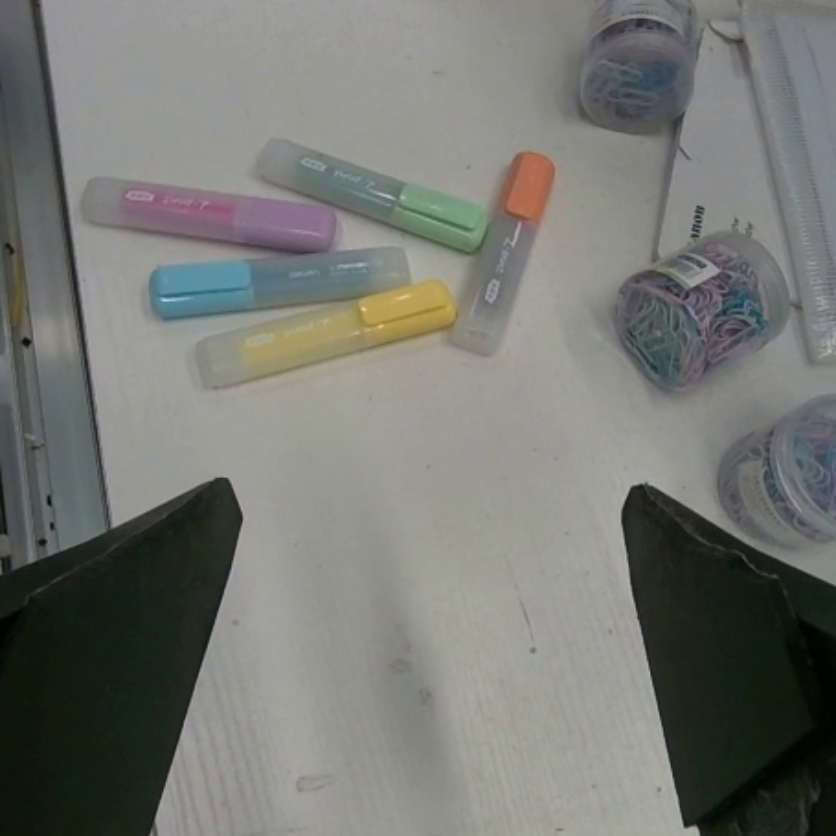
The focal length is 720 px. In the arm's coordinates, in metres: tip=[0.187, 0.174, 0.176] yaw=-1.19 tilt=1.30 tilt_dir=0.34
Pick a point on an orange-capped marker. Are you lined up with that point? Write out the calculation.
Orange-capped marker: at (482, 324)
Going straight down, the gripper lands at: (384, 617)
Error right in the picture ≈ 0.038 m
Error up in the picture ≈ 0.133 m
Picture right, in the arm's axes = (cos(yaw), sin(yaw)) = (cos(-1.19), sin(-1.19)) = (0.372, -0.928)
Picture up, in the arm's axes = (-sin(yaw), cos(yaw)) = (0.928, 0.372)
Move = error right * picture right + error up * picture up = 0.038 * (0.372, -0.928) + 0.133 * (0.928, 0.372) = (0.138, 0.014) m
New position = tip + move = (0.187, 0.174) + (0.138, 0.014) = (0.325, 0.188) m
Distance to move = sqrt(0.138^2 + 0.014^2) = 0.139 m
Lined up (within 0.02 m)? 0.139 >= 0.02, so no
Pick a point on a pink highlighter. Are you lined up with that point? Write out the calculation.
Pink highlighter: at (289, 226)
Going straight down, the gripper lands at: (384, 617)
Error right in the picture ≈ -0.054 m
Error up in the picture ≈ 0.175 m
Picture right, in the arm's axes = (cos(yaw), sin(yaw)) = (cos(-1.19), sin(-1.19)) = (0.372, -0.928)
Picture up, in the arm's axes = (-sin(yaw), cos(yaw)) = (0.928, 0.372)
Move = error right * picture right + error up * picture up = -0.054 * (0.372, -0.928) + 0.175 * (0.928, 0.372) = (0.142, 0.115) m
New position = tip + move = (0.187, 0.174) + (0.142, 0.115) = (0.329, 0.289) m
Distance to move = sqrt(0.142^2 + 0.115^2) = 0.183 m
Lined up (within 0.02 m)? 0.183 >= 0.02, so no
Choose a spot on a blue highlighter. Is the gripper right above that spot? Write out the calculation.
Blue highlighter: at (248, 283)
Going straight down, the gripper lands at: (384, 617)
Error right in the picture ≈ -0.069 m
Error up in the picture ≈ 0.143 m
Picture right, in the arm's axes = (cos(yaw), sin(yaw)) = (cos(-1.19), sin(-1.19)) = (0.372, -0.928)
Picture up, in the arm's axes = (-sin(yaw), cos(yaw)) = (0.928, 0.372)
Move = error right * picture right + error up * picture up = -0.069 * (0.372, -0.928) + 0.143 * (0.928, 0.372) = (0.107, 0.117) m
New position = tip + move = (0.187, 0.174) + (0.107, 0.117) = (0.294, 0.291) m
Distance to move = sqrt(0.107^2 + 0.117^2) = 0.159 m
Lined up (within 0.02 m)? 0.159 >= 0.02, so no
